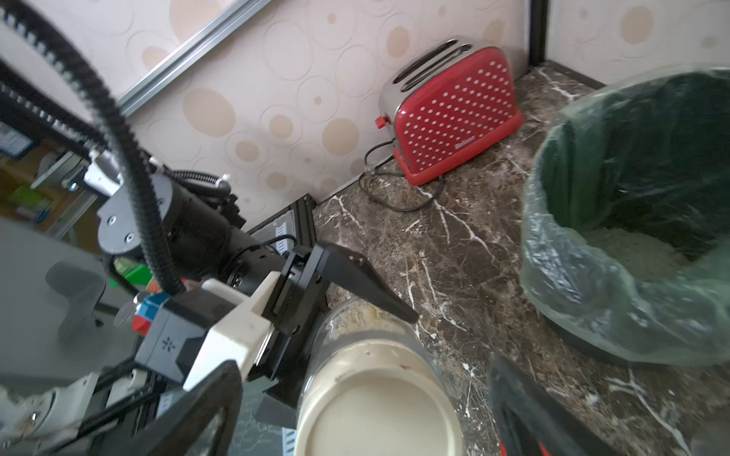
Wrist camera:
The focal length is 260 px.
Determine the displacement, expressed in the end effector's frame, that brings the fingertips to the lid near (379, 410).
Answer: 0.7 cm to the right, then 3.6 cm down, then 0.8 cm forward
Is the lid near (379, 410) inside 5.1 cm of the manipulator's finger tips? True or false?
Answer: True
